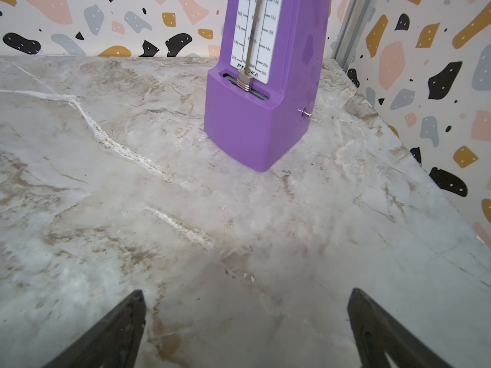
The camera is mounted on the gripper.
How far does the TCP still need to travel forward to reach the level of the purple metronome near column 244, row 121?
12.7 centimetres
In which direction and by how much should the end effector translate sideways to align with the purple metronome?
0.4 centimetres to the left
Which way, up or down in the wrist camera picture, should the jaws move so they point straight at the purple metronome?
Up
